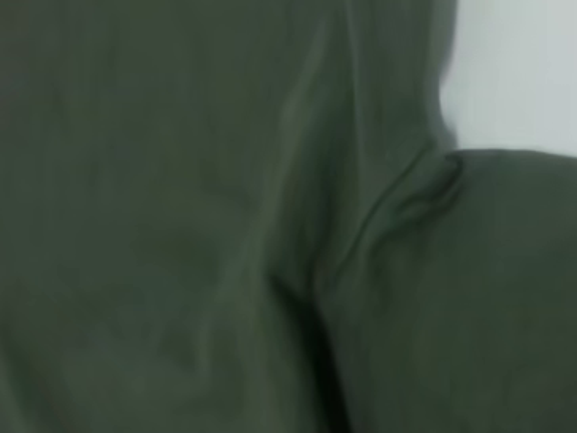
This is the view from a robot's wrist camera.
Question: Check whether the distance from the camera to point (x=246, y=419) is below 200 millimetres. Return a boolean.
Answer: false

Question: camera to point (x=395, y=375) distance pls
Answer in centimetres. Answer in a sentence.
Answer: The estimated depth of point (x=395, y=375) from the camera is 23.3 centimetres.

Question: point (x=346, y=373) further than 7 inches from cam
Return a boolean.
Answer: true

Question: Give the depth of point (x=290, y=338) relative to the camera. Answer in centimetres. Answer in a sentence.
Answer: Point (x=290, y=338) sits 24.9 centimetres from the camera.

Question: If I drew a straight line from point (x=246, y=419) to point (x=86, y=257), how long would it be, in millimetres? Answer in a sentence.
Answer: The distance of point (x=246, y=419) from point (x=86, y=257) is about 82 millimetres.

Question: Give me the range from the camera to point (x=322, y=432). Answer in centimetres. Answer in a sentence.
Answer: The range from the camera to point (x=322, y=432) is 23.8 centimetres.

